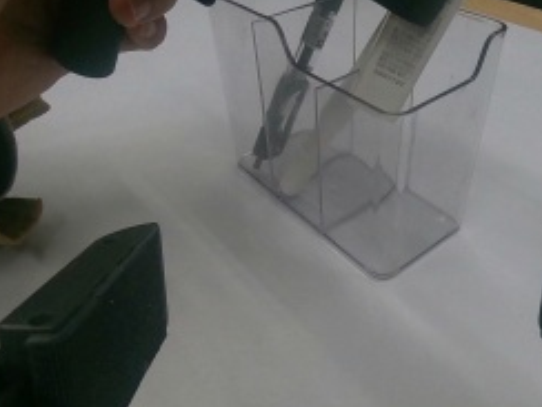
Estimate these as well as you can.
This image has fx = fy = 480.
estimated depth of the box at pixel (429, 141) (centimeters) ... 17.7
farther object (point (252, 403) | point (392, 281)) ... point (392, 281)
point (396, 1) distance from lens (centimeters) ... 14.6
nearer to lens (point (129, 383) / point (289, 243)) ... point (129, 383)
